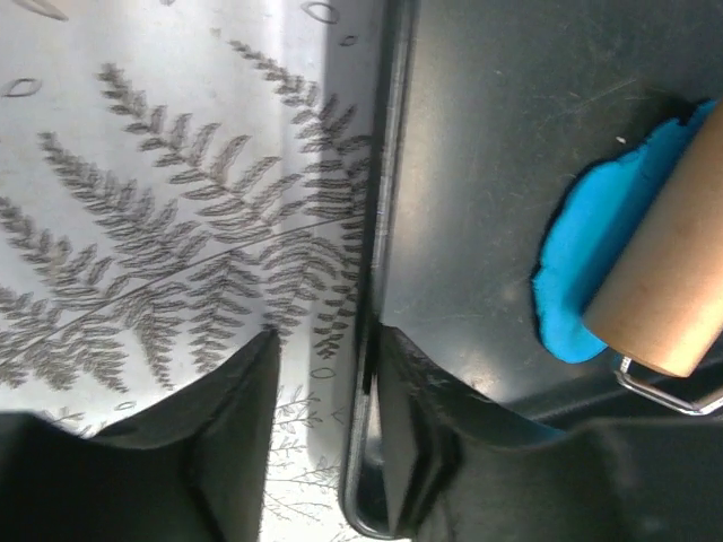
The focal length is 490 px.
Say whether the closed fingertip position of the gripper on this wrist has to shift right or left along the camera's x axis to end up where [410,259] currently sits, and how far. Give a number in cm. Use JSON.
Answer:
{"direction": "right", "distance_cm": 2.7}

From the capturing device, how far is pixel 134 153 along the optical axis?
110mm

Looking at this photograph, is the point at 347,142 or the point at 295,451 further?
the point at 295,451

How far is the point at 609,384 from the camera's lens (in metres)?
0.26

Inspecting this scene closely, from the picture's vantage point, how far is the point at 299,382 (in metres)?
0.16

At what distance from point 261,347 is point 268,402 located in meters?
0.02

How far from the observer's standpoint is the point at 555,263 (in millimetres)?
190

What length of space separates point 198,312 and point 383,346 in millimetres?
53

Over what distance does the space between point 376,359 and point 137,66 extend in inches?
3.89

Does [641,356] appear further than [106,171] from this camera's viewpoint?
Yes

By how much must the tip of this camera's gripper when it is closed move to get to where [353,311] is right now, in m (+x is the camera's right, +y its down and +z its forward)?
(0.008, -0.007, 0.011)

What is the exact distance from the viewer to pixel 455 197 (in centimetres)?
15.8

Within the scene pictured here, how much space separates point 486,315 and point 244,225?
0.342 ft

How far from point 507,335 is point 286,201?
0.379 ft

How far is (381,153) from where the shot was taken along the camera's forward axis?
0.14 meters

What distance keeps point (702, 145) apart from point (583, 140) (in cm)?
4.0

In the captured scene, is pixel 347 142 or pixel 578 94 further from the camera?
pixel 578 94

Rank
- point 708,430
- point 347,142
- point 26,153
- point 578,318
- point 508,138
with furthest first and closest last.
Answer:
point 578,318 > point 508,138 > point 347,142 > point 26,153 > point 708,430

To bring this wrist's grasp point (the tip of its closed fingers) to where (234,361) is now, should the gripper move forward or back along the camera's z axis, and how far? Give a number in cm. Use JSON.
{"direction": "back", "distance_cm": 4.2}

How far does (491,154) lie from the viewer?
157 millimetres

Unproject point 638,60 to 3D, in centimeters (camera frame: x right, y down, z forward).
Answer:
(9.3, -7.0, 16.7)

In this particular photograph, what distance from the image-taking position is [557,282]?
196mm

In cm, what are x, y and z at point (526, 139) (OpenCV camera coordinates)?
(5.3, -4.3, 16.0)

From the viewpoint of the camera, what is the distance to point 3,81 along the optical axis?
0.306 ft

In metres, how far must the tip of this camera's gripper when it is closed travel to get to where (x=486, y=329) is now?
0.07

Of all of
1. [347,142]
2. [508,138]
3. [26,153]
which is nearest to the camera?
[26,153]

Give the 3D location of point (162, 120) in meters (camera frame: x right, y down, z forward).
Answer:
(-0.046, -0.035, 0.109)
